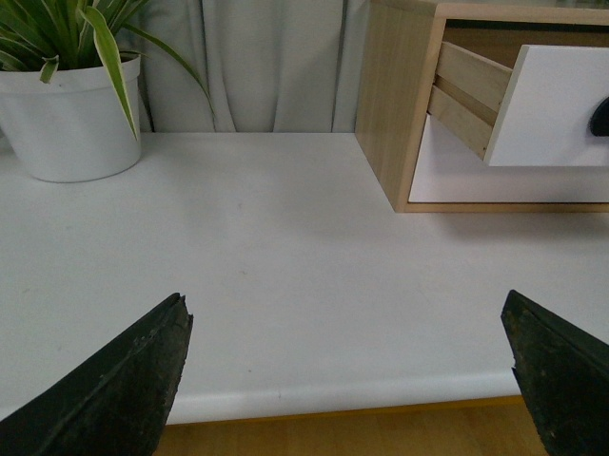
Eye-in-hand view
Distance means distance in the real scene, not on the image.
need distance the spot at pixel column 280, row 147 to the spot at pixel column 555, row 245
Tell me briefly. Around 398 mm, point to point.
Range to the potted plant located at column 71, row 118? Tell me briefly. About 420 mm.
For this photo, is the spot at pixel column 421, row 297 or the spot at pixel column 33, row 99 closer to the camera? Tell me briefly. The spot at pixel column 421, row 297, it seems.
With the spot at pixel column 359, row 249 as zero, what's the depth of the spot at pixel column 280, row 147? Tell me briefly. About 231 mm further away.
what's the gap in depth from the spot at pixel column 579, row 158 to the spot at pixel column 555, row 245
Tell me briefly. 120 mm, approximately.
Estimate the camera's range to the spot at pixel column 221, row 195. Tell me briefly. Depth: 463 mm.
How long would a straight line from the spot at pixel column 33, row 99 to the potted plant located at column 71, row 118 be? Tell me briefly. Straight line: 37 mm.
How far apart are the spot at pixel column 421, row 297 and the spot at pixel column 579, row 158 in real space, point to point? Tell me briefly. Around 156 mm, point to point.
